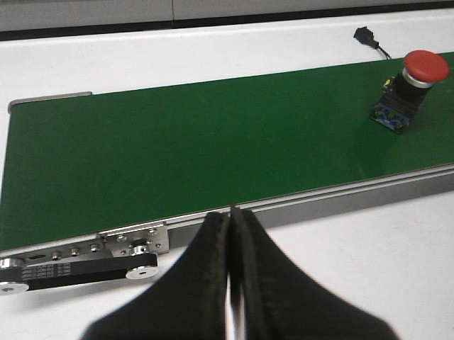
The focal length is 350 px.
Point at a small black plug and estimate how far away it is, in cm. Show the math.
Pixel: (363, 35)
Opposite edges: (357, 29), (378, 46)
Size in pixels = sqrt((378 - 357)**2 + (46 - 29)**2) = 27 px
Physical size ~ 4.3 cm
Distance = focal length * physical size / size in pixels = 350 * 4.3 / 27 = 55.7 cm
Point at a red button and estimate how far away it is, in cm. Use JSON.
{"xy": [424, 65], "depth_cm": 31.4}
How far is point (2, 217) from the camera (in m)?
0.278
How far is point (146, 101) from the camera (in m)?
0.356
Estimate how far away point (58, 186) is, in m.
0.296
